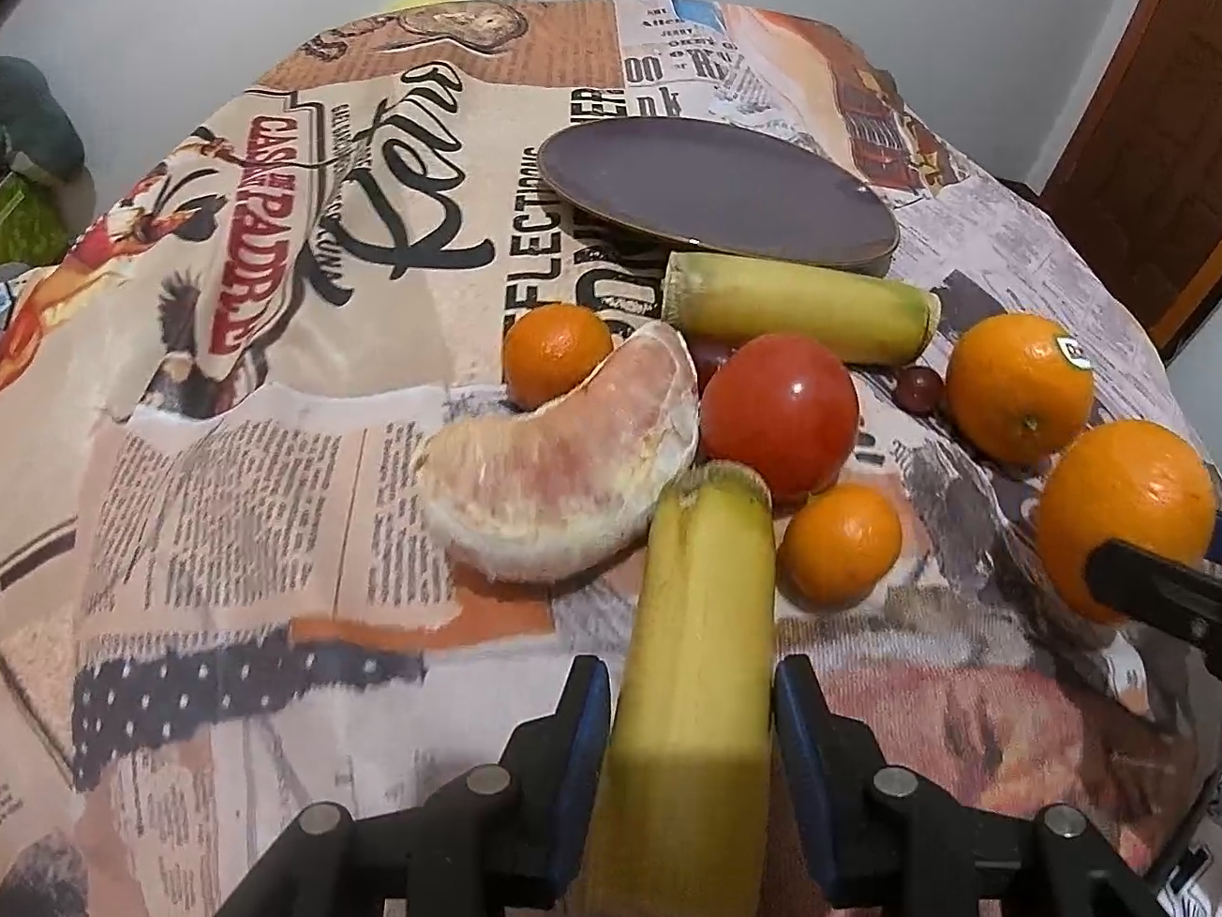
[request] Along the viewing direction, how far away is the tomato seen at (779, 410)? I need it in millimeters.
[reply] 153mm.
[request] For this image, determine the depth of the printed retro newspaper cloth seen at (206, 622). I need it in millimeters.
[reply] 121mm.
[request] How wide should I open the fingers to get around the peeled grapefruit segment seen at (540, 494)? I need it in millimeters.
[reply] 44mm.
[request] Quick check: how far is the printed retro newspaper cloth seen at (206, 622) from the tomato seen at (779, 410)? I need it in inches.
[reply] 7.0in.
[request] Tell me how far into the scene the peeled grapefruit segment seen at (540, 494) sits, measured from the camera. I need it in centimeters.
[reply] 13.3cm.
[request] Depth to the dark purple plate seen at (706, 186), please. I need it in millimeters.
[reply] 279mm.
